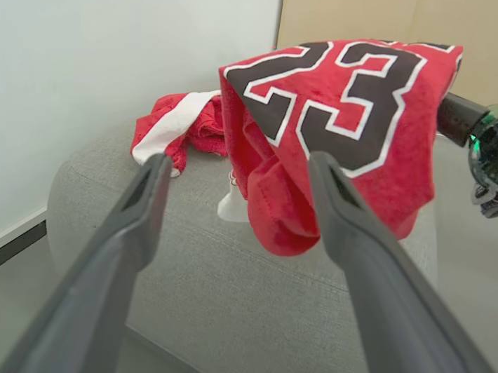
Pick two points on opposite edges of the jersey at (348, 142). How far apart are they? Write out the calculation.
True size: about 11.1 cm
Endpoints: (230, 159), (435, 130)
Apparent size = sqrt((435 - 230)^2 + (159 - 130)^2) = 207 px
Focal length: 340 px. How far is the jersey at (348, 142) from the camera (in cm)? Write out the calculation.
Depth = focal length * true size / apparent size = 340 * 11.1 / 207 = 18.2 cm
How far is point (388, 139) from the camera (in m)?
0.159
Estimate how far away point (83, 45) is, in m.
0.752
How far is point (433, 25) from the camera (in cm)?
131.3
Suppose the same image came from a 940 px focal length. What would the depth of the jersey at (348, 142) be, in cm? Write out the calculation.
Depth = focal length * true size / apparent size = 940 * 11.1 / 207 = 50.4 cm
